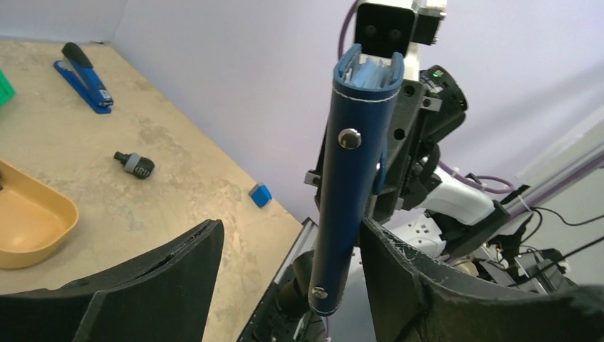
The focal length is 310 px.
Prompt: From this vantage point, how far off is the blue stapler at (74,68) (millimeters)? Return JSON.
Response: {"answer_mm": 606}

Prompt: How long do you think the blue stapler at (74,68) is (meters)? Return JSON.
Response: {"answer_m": 0.147}

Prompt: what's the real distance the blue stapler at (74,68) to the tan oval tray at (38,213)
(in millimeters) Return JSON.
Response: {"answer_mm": 343}

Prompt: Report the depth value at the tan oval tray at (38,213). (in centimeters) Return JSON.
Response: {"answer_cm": 41.3}

